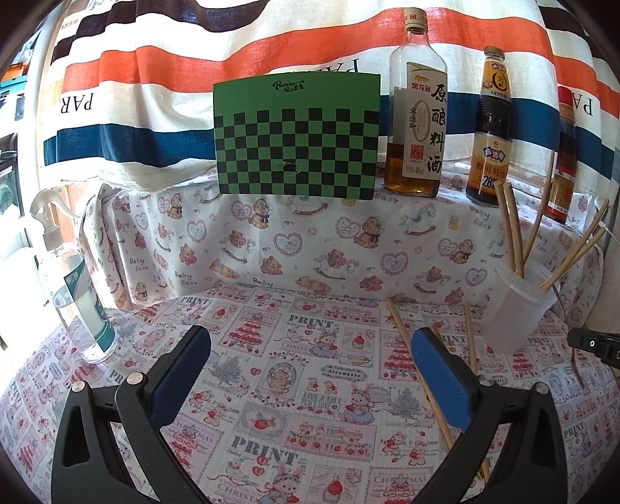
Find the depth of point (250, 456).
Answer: ~13.5cm.
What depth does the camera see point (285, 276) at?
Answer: ~31.6cm.
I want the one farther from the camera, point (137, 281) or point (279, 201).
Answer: Point (137, 281).
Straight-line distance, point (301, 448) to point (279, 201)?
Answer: ~25.3cm.
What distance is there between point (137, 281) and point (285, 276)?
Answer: ~29.3cm.
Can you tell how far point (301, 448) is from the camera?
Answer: ~14.5cm.
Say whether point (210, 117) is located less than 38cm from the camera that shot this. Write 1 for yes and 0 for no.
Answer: 1
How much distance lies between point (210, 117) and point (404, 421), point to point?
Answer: ~43.3cm.
